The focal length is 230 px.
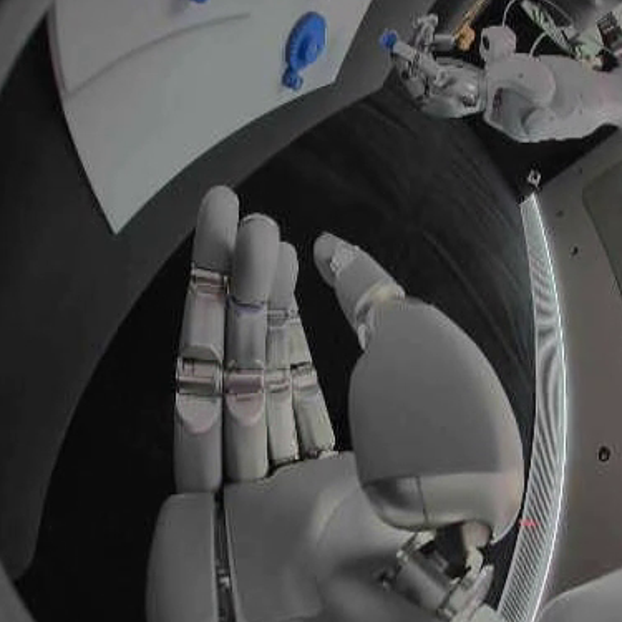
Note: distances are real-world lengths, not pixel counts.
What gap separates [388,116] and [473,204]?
667 millimetres

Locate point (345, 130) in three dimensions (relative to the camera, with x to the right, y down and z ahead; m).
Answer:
(0.139, -0.644, 0.862)

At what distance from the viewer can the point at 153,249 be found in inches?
8.62

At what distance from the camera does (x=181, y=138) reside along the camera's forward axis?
0.159m

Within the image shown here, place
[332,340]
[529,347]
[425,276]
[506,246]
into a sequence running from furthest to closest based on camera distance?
[506,246], [529,347], [425,276], [332,340]

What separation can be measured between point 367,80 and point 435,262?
0.599 metres

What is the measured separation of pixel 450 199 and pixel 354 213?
2.220ft

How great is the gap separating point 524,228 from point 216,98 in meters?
2.458

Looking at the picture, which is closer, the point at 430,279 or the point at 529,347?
the point at 430,279

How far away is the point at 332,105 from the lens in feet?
1.347

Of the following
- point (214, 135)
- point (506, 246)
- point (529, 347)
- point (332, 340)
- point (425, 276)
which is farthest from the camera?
point (506, 246)

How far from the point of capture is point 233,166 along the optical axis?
0.272 m

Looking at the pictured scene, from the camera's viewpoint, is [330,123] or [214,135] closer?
[214,135]

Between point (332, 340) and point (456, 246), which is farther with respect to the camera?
point (456, 246)

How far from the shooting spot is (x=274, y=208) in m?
0.648

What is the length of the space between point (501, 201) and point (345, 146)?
4.953 feet

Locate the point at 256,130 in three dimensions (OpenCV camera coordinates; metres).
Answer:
(-0.077, -0.195, 0.262)

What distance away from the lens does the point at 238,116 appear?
0.204 m

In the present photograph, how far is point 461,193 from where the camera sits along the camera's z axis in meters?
1.068

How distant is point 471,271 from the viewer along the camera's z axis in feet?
2.884

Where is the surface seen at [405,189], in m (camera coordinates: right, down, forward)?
(0.406, -0.436, 0.873)

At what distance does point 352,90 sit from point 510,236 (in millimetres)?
1571

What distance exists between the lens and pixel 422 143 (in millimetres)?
1073
